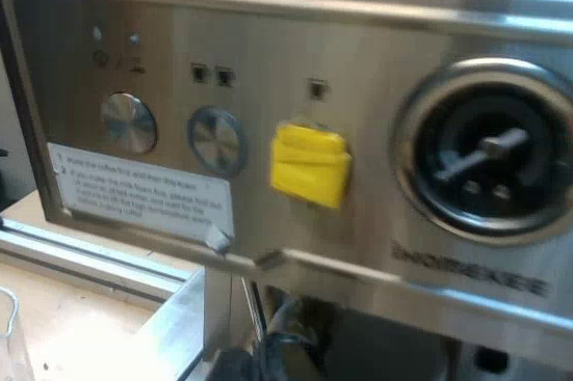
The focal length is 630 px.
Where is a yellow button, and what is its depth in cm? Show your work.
Position in the image: (310, 158)
Edges: (272, 158), (348, 173)
Size in pixels = √((348 − 272)² + (173 − 158)²) = 77 px
Actual size ≈ 2.2 cm
Distance = focal length × actual size / size in pixels = 630 × 2.2 / 77 = 18.0 cm
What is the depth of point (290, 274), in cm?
20.2
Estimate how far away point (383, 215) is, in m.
0.177
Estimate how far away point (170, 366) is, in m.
0.421
